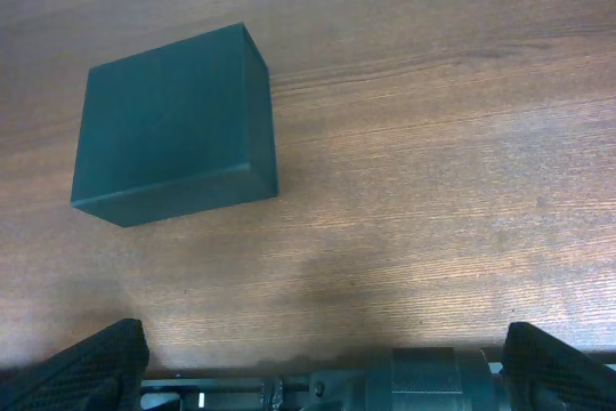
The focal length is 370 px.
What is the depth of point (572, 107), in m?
0.38
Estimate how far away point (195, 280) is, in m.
0.42
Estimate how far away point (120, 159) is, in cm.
38.9
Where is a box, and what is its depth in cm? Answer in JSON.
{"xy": [176, 155], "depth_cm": 37.3}
